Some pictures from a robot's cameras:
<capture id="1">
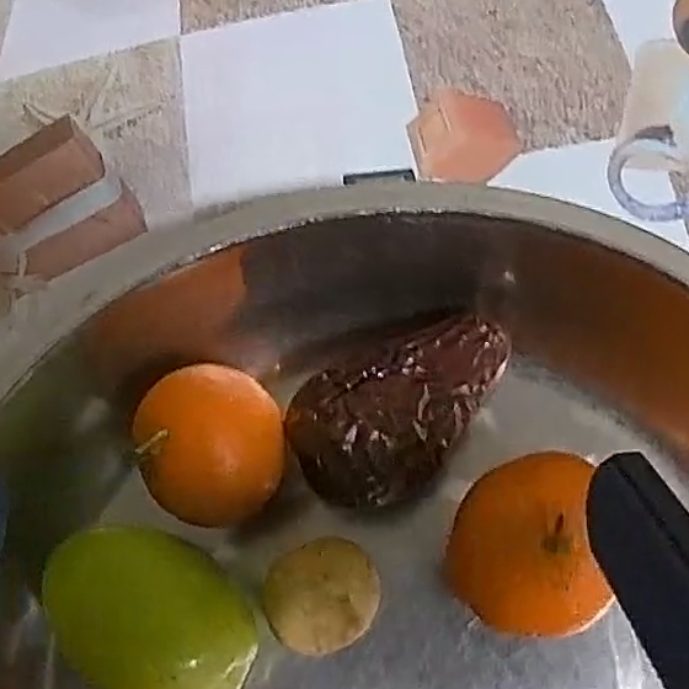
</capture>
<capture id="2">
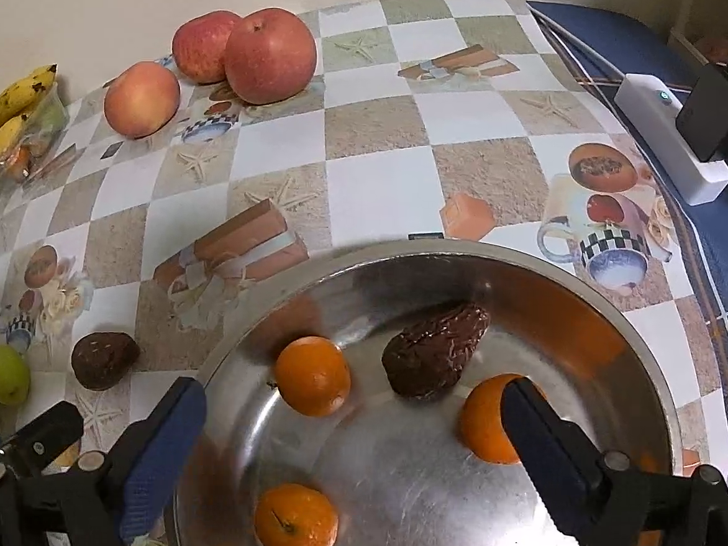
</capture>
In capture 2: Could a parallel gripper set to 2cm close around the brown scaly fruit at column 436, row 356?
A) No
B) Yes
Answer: A
